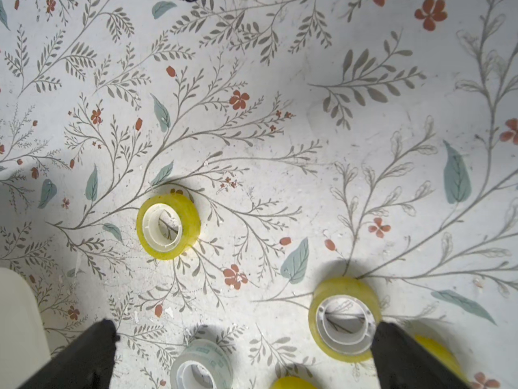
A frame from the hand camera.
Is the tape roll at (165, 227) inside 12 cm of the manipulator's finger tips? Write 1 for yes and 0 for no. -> 0
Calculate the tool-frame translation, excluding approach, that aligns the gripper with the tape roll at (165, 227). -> left by 7.2 cm, then down by 4.9 cm
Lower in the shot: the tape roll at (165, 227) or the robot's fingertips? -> the robot's fingertips
